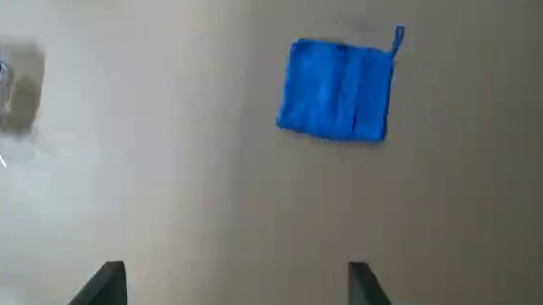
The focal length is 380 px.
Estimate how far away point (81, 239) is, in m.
0.65
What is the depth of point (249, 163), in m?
0.62
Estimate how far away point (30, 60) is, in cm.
61.8
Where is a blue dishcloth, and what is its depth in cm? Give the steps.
Pixel: (337, 83)
Edge pixels: (287, 68), (389, 87)
Apparent size = √((389 − 287)² + (87 − 68)²) = 104 px
Physical size ≈ 16.7 cm
Distance = focal length × physical size / apparent size = 380 × 16.7 / 104 = 61.0 cm
